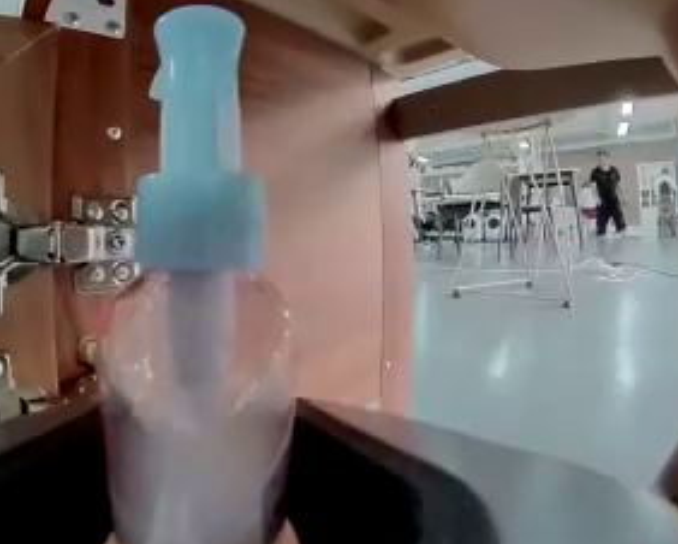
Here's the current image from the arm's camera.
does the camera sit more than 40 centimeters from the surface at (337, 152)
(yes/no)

no

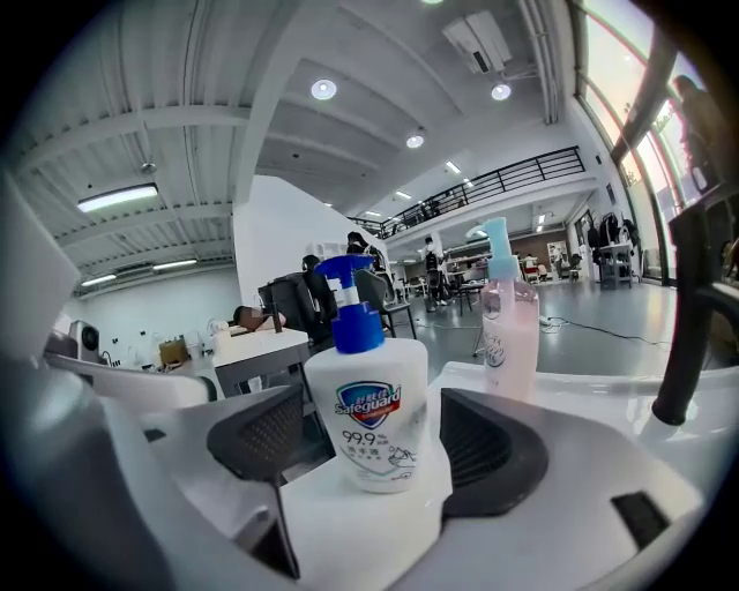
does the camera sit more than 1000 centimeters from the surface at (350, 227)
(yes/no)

no

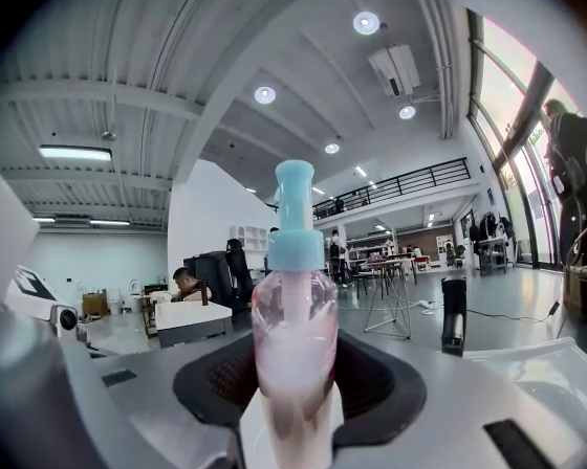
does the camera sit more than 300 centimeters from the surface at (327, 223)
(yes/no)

yes

